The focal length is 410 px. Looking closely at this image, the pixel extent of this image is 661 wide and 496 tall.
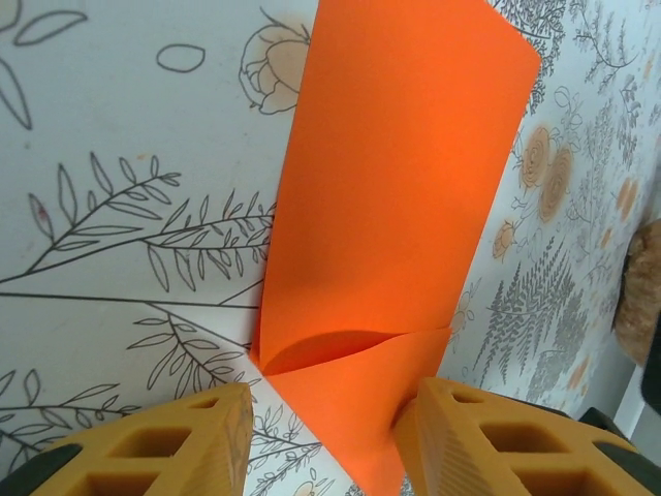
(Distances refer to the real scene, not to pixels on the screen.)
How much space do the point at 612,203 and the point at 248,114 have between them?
13.47 inches

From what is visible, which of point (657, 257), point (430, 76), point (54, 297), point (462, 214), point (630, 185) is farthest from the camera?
point (657, 257)

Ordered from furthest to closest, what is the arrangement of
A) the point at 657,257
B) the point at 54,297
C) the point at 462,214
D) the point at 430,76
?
the point at 657,257 → the point at 462,214 → the point at 430,76 → the point at 54,297

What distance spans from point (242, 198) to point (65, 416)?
0.167ft

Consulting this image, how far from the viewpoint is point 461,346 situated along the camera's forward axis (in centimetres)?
19.0

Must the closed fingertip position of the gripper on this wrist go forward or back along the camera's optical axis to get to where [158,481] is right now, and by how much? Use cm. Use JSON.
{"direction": "back", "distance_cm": 3.8}

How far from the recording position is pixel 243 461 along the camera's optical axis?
8.6cm

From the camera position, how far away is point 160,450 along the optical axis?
0.07m

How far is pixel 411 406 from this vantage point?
153mm

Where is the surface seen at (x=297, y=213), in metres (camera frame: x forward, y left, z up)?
(0.094, 0.006, 0.008)

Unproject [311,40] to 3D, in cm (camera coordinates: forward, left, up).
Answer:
(8.3, 0.3, 4.3)

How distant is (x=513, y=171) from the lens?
171 millimetres

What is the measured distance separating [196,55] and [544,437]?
0.285 ft

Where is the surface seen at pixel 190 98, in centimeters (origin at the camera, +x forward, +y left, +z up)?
(7.0, 2.3, 2.6)

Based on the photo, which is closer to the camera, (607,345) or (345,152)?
(345,152)

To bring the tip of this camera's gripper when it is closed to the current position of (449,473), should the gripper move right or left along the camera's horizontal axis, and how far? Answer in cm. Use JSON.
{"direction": "right", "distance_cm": 2.0}

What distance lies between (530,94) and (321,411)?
142 mm

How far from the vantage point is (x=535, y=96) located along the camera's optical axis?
0.16m

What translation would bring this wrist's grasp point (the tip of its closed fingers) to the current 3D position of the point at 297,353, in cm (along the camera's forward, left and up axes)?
(1.5, 0.9, 0.7)

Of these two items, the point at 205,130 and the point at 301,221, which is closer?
the point at 205,130

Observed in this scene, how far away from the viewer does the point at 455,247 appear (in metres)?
0.15

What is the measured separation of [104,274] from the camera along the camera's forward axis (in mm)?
69

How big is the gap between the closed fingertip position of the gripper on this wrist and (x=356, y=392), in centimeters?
3.9

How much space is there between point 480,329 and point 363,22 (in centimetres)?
15.8

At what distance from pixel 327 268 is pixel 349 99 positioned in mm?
42

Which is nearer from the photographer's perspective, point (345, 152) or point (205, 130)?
point (205, 130)

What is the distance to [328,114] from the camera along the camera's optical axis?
9.2 centimetres
